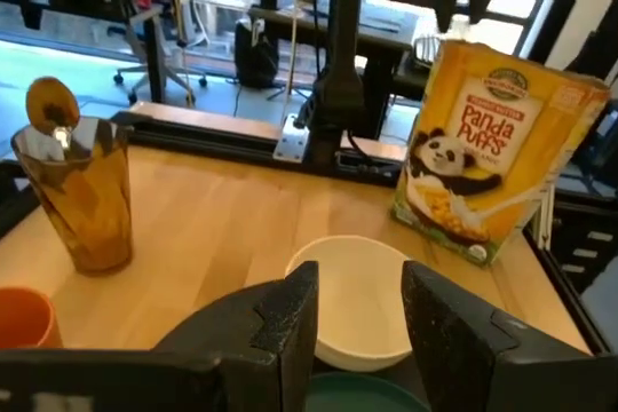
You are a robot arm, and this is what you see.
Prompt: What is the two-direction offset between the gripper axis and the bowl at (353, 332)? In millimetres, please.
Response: 18 mm right, 194 mm down

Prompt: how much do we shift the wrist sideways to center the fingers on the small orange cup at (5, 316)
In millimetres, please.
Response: 252 mm left

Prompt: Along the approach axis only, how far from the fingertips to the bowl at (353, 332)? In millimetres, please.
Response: 220 mm

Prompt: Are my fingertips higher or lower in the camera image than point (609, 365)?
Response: higher

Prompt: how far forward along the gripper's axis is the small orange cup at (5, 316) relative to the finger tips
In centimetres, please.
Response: 13.5 cm

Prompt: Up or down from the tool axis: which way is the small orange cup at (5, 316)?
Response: down

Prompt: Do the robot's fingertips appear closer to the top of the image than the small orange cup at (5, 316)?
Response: yes

